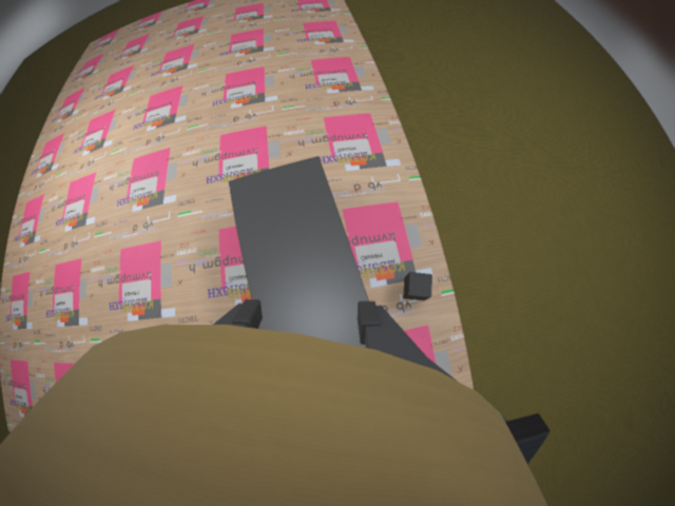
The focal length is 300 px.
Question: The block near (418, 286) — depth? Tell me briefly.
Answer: The block near (418, 286) sits 34.0 centimetres from the camera.

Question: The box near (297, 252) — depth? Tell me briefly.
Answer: The box near (297, 252) sits 30.3 centimetres from the camera.

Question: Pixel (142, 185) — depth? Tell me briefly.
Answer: Pixel (142, 185) sits 40.6 centimetres from the camera.

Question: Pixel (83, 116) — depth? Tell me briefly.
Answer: Pixel (83, 116) sits 46.5 centimetres from the camera.

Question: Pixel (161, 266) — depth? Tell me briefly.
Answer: Pixel (161, 266) sits 36.6 centimetres from the camera.

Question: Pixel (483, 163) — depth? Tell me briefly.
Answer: Pixel (483, 163) sits 136.7 centimetres from the camera.

